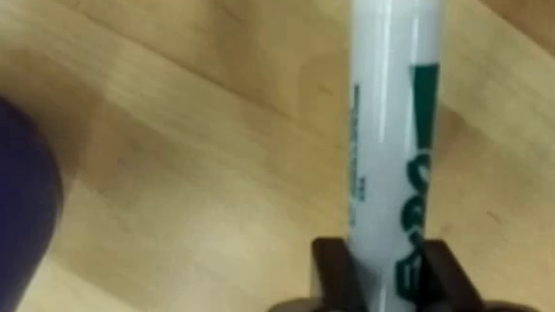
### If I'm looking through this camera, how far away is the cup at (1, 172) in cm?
16.3

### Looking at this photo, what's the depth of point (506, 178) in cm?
20.5

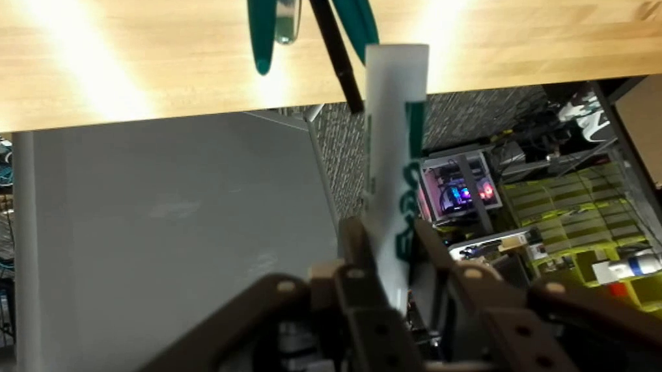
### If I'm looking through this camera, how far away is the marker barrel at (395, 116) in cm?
14.3

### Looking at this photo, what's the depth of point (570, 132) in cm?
350.8

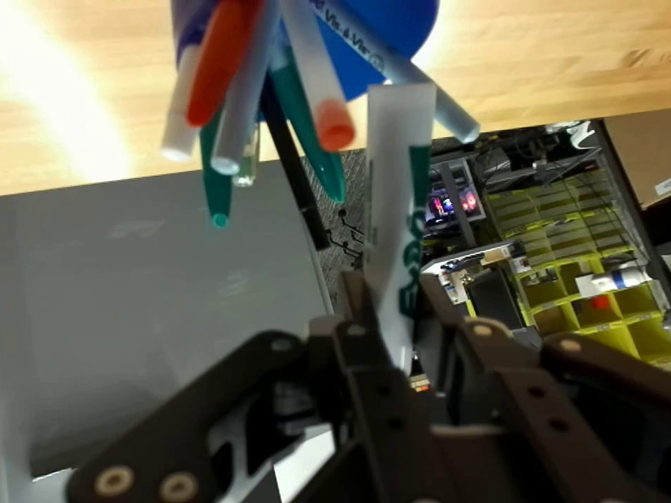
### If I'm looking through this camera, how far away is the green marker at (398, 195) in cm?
14.4

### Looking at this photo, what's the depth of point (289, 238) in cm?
180.0

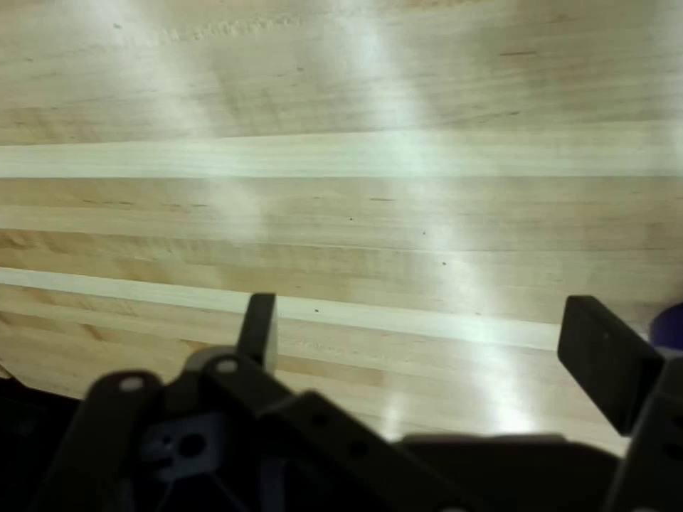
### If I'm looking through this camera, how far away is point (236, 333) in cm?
43.3

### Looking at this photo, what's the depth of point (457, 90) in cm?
21.9

